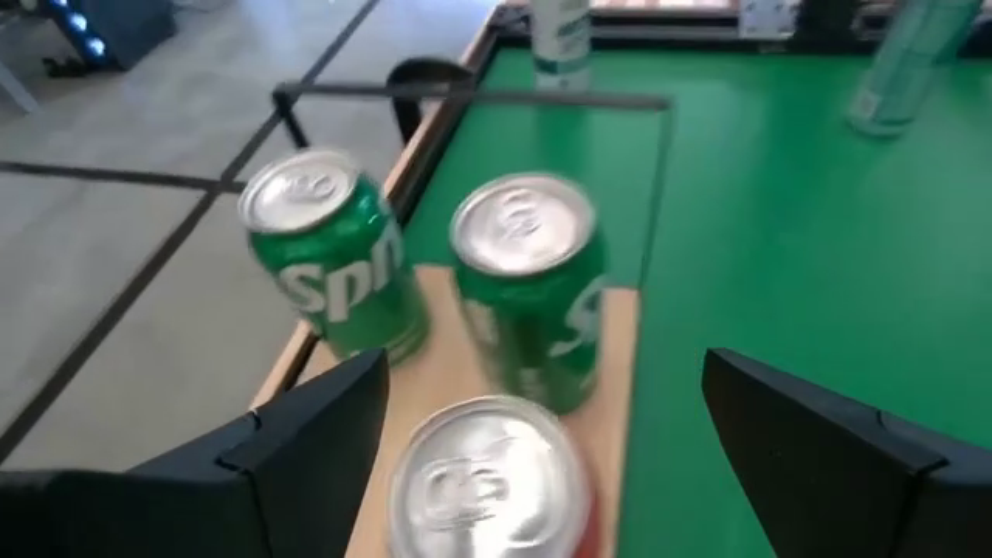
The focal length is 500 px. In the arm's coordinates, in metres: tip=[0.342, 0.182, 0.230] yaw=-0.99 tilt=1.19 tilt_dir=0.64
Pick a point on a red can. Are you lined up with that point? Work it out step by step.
Red can: pixel (489, 484)
Going straight down, the gripper lands at: (561, 465)
Offset right in the image ≈ -0.020 m
Offset up in the image ≈ -0.003 m
Image right, in the arm's axes = (cos(yaw), sin(yaw)) = (cos(-0.99), sin(-0.99)) = (0.549, -0.836)
Image up, in the arm's axes = (-sin(yaw), cos(yaw)) = (0.836, 0.549)
Move = offset right × image right + offset up × image up = -0.020 × (0.549, -0.836) + (-0.003) × (0.836, 0.549) = (-0.013, 0.015) m
Target = tip + move = (0.342, 0.182) + (-0.013, 0.015) = (0.329, 0.197) m
Distance to move = √((-0.013)² + 0.015²) = 0.01985 m
Lined up (within 0.02 m)? 0.01985 < 0.02, so yes
